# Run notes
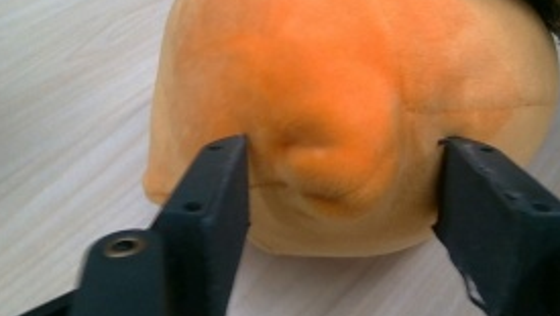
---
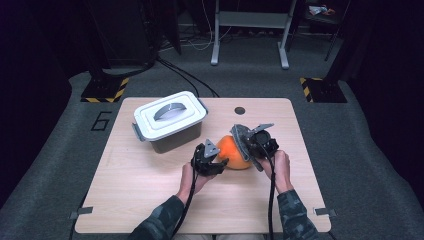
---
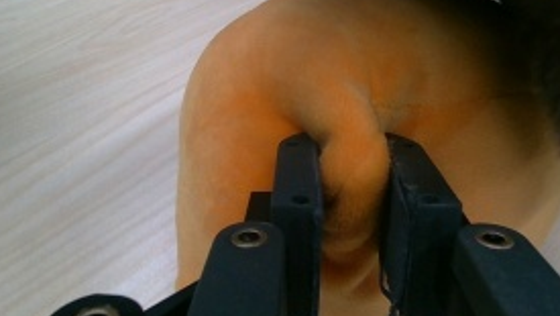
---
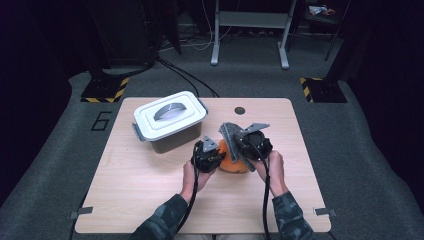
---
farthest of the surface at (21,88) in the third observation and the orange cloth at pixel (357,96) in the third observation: The surface at (21,88) in the third observation
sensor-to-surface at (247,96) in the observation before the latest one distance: 10.3 centimeters
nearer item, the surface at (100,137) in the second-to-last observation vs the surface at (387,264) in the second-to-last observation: The surface at (387,264) in the second-to-last observation
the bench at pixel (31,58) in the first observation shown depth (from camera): 26.9 centimeters
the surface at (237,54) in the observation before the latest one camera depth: 10.4 centimeters
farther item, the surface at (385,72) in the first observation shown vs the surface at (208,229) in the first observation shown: The surface at (385,72) in the first observation shown
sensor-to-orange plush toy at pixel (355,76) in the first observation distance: 9.2 centimeters
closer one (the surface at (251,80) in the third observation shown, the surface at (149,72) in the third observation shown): The surface at (251,80) in the third observation shown
